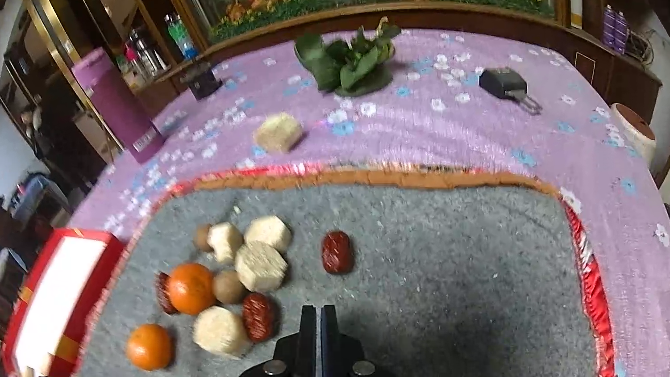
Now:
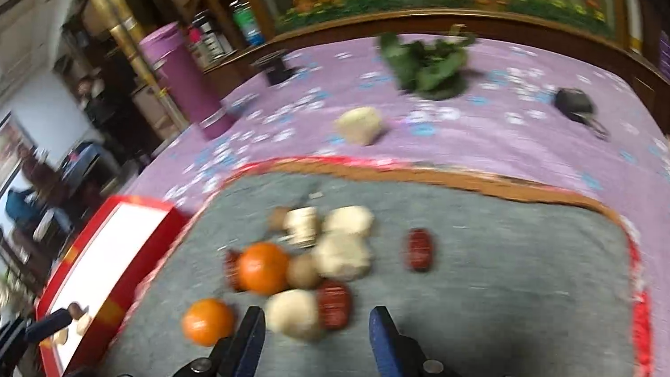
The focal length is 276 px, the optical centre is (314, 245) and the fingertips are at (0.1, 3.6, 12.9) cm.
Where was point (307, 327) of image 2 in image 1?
[233, 342]
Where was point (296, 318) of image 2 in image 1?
[222, 335]
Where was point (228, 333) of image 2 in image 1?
[168, 355]
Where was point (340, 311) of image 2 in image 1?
[262, 323]
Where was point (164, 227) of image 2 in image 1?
[105, 257]
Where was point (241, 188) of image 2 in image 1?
[170, 210]
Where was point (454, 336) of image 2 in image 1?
[381, 335]
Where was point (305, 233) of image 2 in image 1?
[227, 249]
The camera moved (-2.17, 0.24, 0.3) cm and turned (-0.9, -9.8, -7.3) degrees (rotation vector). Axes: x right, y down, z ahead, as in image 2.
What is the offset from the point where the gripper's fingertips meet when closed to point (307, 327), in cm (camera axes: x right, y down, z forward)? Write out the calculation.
Match in image 1: (233, 342)
Lens distortion: too large to triangulate
Depth by eye ≈ 13.6 cm
Right of the camera ≈ -0.4 cm
Down from the camera ≈ 4.2 cm
From the fingertips = (right, down, depth) − fingertips = (-0.4, 4.2, 13.6) − (0.1, 3.6, 12.9) = (-0.5, 0.6, 0.7) cm
Between the fingers? maybe
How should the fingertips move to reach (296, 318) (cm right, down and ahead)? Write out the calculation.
Match in image 1: (222, 335)
Lens distortion: too large to triangulate
Depth by eye ≈ 13.7 cm
Right of the camera = (x − centre x) × depth / focal length = (296 − 314) × 13.7 / 276 = -0.9 cm
Down from the camera = (y − centre y) × depth / focal length = (318 − 245) × 13.7 / 276 = 3.6 cm
From the fingertips = (right, down, depth) − fingertips = (-0.9, 3.6, 13.7) − (0.1, 3.6, 12.9) = (-1.0, 0.0, 0.8) cm
Between the fingers? maybe
